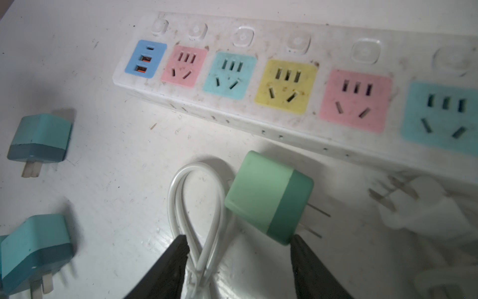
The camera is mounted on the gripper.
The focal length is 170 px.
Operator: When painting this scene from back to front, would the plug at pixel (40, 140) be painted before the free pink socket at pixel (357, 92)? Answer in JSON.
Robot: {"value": "yes"}
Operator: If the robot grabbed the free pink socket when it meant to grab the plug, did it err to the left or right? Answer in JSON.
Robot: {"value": "right"}
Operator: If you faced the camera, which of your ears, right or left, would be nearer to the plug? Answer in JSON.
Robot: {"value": "right"}
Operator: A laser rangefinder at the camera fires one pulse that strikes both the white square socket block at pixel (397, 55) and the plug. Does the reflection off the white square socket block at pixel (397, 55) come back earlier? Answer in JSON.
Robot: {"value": "yes"}
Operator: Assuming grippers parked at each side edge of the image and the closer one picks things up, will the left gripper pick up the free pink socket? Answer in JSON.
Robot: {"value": "no"}
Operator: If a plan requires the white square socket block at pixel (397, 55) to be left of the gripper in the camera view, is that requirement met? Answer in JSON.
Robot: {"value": "no"}
